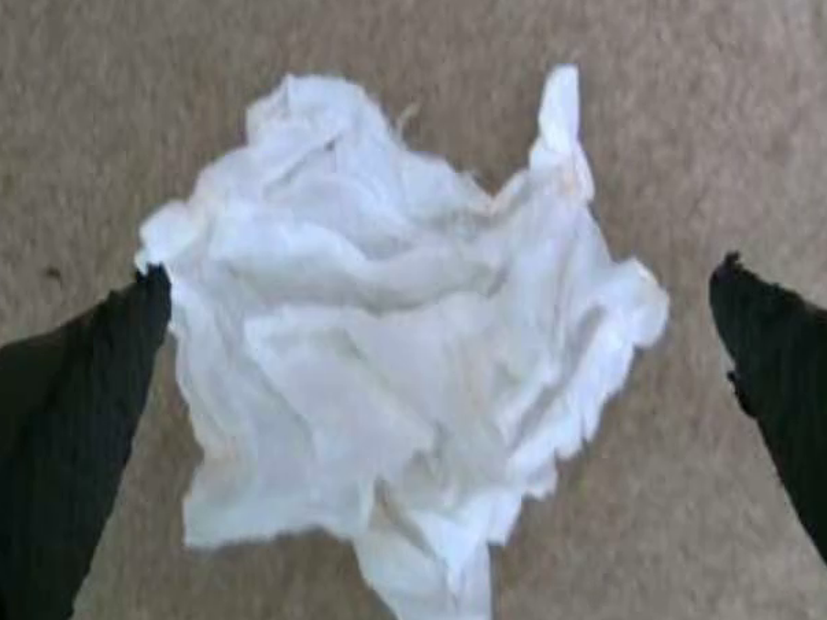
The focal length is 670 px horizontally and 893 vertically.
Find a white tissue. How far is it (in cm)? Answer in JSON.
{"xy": [401, 336], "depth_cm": 14.0}
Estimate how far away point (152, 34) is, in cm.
16.0
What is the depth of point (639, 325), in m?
0.150
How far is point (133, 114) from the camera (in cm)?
15.8
